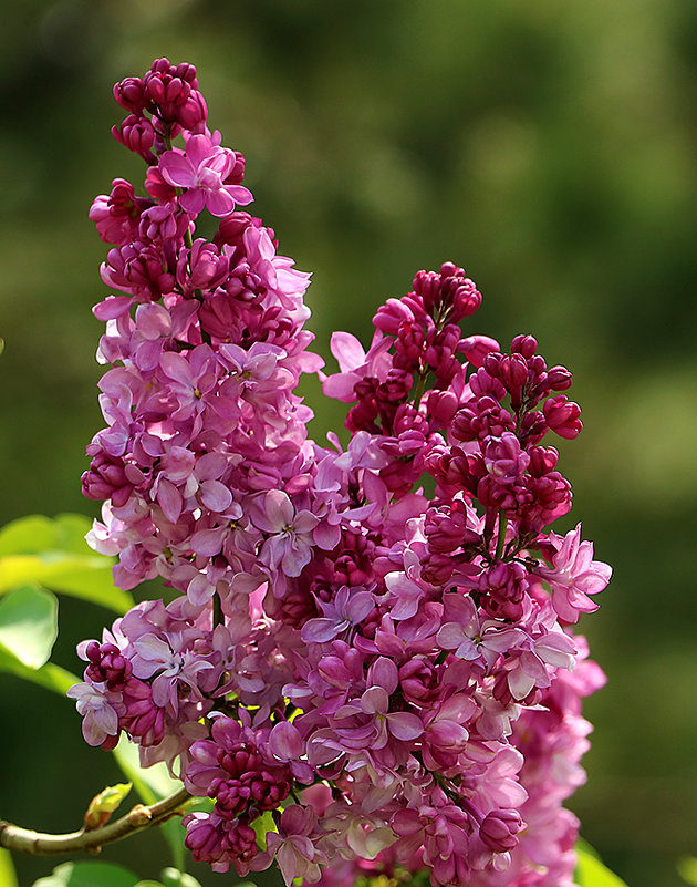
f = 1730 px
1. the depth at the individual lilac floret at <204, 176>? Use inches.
around 13.4 in
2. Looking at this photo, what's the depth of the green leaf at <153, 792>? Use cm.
around 41.7 cm
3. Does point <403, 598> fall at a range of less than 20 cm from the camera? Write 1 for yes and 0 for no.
0
